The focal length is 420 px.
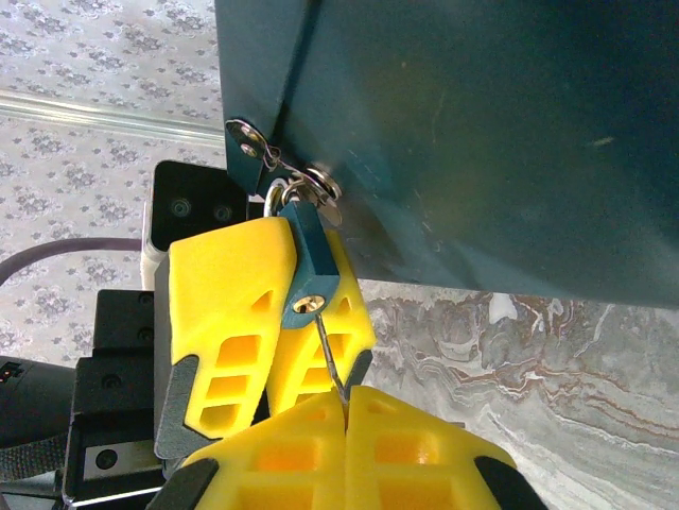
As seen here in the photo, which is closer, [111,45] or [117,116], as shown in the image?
[111,45]

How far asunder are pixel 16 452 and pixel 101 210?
2.180ft

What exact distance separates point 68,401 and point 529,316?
211mm

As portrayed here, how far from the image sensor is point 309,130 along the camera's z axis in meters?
0.092

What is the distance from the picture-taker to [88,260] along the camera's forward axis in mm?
707

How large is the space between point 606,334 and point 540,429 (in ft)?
0.172

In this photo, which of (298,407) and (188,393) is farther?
(188,393)

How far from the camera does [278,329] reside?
0.108m

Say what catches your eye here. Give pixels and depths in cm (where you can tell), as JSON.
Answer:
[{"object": "key", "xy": [330, 367]}, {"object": "blue padlock", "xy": [313, 260], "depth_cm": 9.8}, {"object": "keyhole", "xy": [306, 304], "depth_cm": 10.5}]

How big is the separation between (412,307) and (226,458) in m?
0.247

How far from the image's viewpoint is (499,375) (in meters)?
0.198

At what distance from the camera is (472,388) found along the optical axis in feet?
0.719

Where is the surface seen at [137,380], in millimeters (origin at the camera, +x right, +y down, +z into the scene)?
(-71, 44, 142)

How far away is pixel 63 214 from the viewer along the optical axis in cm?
71.7

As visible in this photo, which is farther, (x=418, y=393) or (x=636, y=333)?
(x=418, y=393)

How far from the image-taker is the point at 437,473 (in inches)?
2.35

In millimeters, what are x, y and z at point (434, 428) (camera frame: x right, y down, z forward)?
(16, 30, 72)

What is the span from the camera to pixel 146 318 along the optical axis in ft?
0.511
